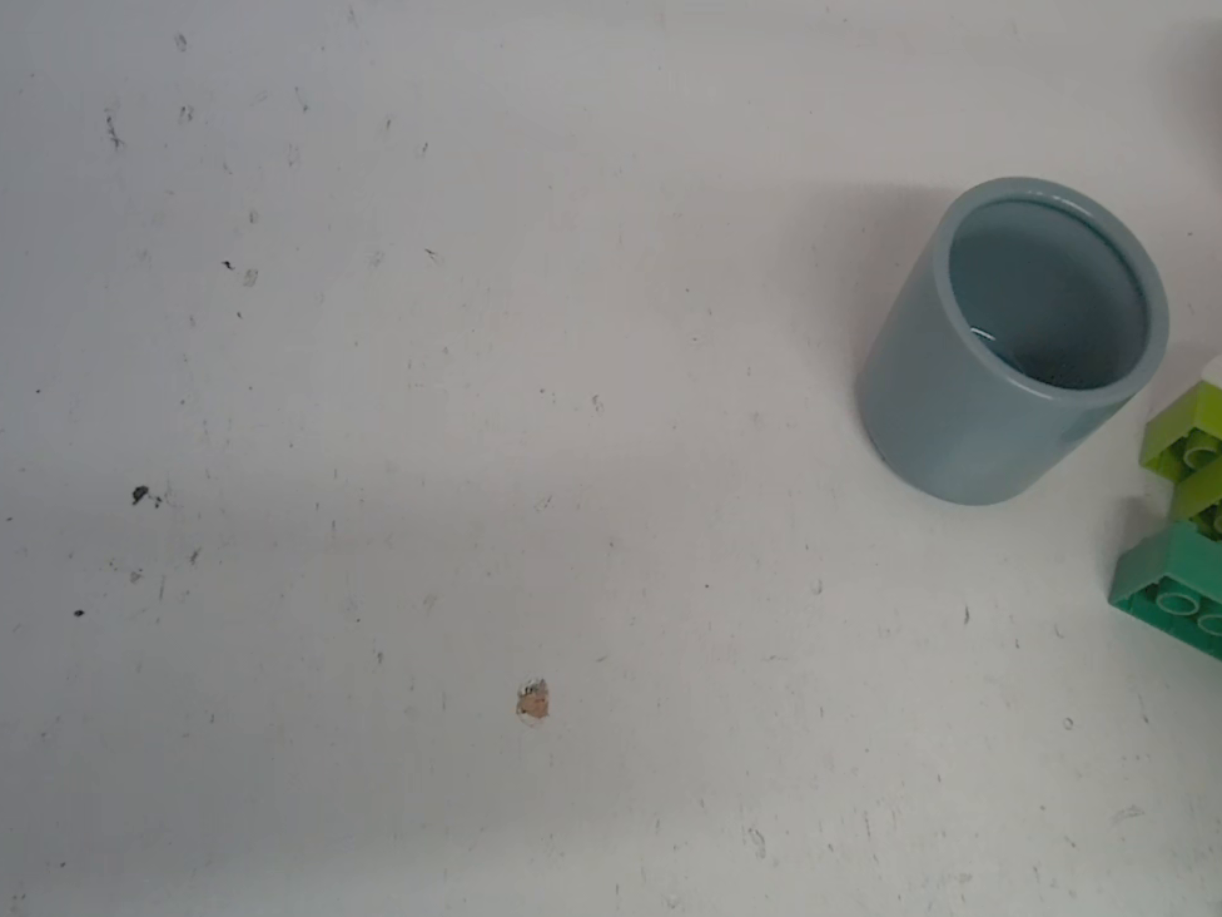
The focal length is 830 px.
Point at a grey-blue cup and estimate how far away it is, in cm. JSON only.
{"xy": [1024, 333], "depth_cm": 30.0}
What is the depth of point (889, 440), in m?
0.292
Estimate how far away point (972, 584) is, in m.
0.294
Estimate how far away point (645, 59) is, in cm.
35.4
